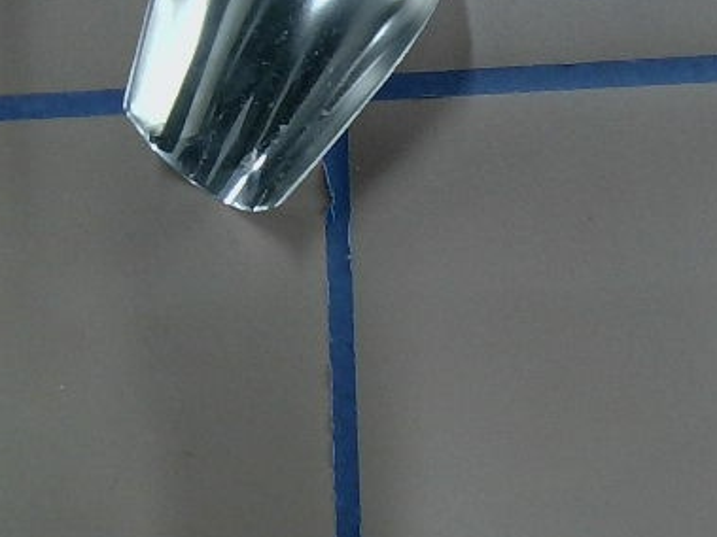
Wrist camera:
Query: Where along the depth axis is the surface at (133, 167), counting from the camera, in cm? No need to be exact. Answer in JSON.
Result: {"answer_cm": 36}
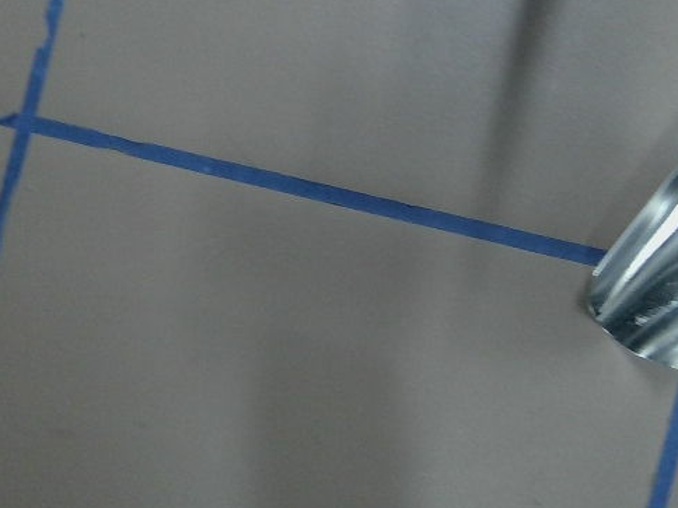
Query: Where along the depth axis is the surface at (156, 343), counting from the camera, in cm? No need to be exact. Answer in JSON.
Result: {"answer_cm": 38}
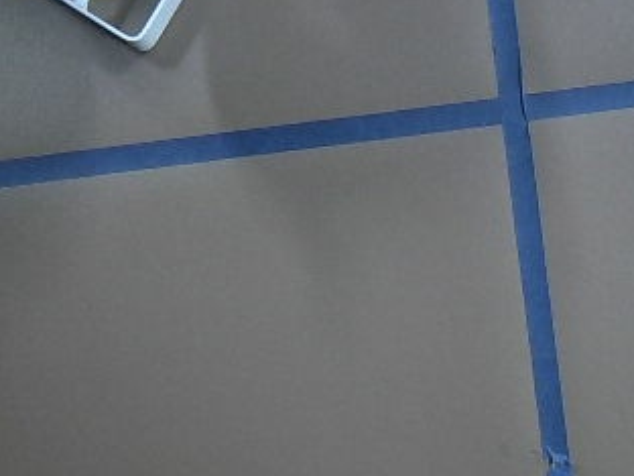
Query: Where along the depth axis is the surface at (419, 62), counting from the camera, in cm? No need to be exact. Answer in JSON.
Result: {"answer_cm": 36}
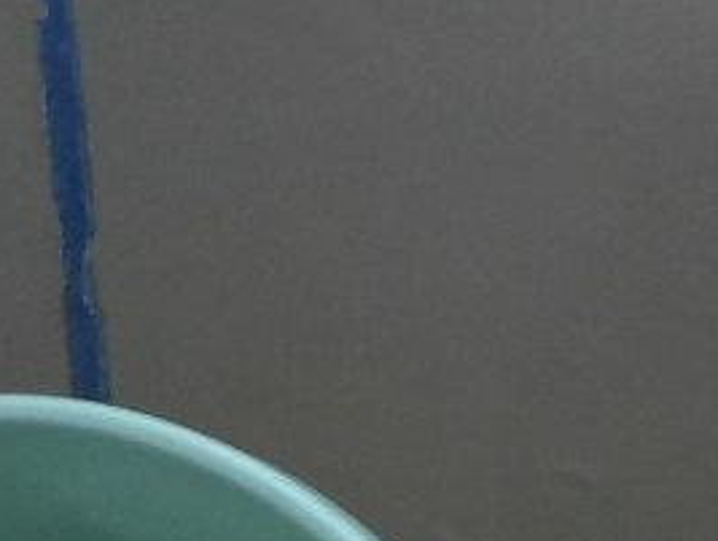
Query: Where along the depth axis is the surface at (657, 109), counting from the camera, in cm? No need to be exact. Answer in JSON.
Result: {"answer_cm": 25}
